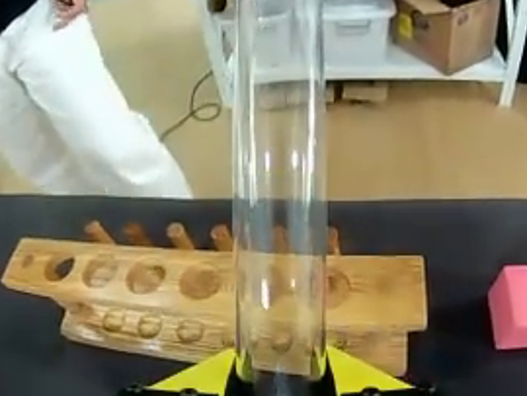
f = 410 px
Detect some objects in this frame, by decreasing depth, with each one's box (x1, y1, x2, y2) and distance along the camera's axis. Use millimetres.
white metal shelf: [324, 45, 506, 84], 1448 mm
white storage bin: [219, 14, 291, 72], 111 mm

